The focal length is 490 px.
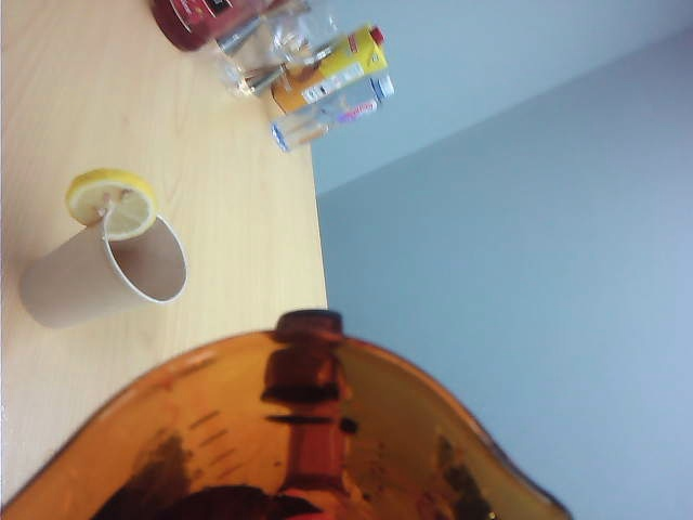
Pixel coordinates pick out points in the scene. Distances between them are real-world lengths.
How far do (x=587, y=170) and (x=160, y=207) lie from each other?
2.066m

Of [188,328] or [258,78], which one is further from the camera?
[258,78]

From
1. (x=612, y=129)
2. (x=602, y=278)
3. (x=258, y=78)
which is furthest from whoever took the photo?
(x=612, y=129)

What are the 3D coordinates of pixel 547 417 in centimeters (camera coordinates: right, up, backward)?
(63.4, -51.8, -161.1)

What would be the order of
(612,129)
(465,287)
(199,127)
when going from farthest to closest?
(612,129)
(465,287)
(199,127)

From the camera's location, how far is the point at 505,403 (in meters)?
1.672

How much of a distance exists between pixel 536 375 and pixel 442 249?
0.720 metres

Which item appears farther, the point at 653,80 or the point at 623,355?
the point at 653,80

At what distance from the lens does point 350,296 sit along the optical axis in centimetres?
228.7

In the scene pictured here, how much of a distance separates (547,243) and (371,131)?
1044 millimetres

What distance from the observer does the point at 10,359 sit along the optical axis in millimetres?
325

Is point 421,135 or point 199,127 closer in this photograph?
point 199,127

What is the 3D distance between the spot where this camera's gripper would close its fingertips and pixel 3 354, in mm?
317

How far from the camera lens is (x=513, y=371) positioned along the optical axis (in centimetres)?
173.7

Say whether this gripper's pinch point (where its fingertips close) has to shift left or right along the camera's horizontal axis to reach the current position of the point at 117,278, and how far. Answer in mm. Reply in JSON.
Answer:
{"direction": "left", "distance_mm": 140}

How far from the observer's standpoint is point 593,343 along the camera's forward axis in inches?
67.35

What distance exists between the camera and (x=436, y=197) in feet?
7.999

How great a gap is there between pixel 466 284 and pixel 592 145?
876 millimetres

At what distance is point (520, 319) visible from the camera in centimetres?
186.1

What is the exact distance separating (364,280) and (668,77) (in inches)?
65.32

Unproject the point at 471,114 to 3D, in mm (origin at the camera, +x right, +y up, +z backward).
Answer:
(612, 742, -2542)

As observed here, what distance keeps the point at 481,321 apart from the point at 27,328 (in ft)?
5.714

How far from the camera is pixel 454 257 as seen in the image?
2.171 metres

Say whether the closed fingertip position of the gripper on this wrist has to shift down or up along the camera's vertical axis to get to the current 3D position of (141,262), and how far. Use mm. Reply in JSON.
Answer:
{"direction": "up", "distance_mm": 34}

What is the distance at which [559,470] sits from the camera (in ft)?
4.967

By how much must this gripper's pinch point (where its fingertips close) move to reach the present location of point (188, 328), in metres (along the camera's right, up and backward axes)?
(-0.158, -0.035, -0.407)

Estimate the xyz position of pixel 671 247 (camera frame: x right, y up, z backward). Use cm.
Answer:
(116.6, 4.0, -180.7)
